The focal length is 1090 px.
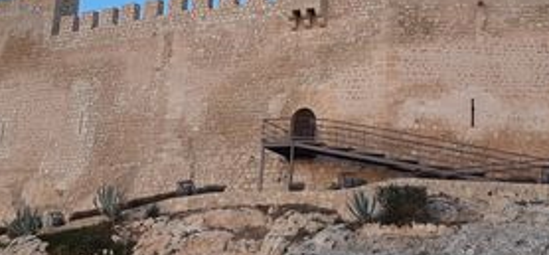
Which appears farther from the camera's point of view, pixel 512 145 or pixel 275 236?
pixel 512 145

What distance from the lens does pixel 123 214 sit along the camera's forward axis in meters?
24.4

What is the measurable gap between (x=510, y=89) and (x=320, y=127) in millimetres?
4665

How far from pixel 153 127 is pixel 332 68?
18.8 ft

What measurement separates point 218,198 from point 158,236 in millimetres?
1581

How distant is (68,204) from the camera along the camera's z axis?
30498 millimetres

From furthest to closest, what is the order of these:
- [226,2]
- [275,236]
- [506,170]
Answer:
[226,2]
[506,170]
[275,236]

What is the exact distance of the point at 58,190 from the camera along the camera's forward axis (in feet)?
102

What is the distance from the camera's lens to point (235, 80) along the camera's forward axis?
28499 millimetres

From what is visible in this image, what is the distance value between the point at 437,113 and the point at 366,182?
250 centimetres

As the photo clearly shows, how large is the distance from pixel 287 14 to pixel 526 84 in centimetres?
645

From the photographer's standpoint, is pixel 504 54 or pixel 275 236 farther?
pixel 504 54

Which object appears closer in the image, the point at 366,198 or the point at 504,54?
the point at 366,198

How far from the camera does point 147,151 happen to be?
97.1 feet

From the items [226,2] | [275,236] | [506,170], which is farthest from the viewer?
[226,2]

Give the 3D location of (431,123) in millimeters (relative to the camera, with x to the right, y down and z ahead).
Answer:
(3666, -92, 25354)

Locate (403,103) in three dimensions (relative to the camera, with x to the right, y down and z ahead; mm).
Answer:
(3054, -559, 25630)

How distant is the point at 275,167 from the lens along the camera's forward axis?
88.2 feet

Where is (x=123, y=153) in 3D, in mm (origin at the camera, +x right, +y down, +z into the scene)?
(-4143, 698, 30098)

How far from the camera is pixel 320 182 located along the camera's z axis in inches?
1019

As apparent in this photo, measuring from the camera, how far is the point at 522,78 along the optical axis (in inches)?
988

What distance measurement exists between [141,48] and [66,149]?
12.1 feet

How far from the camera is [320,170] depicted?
26034mm
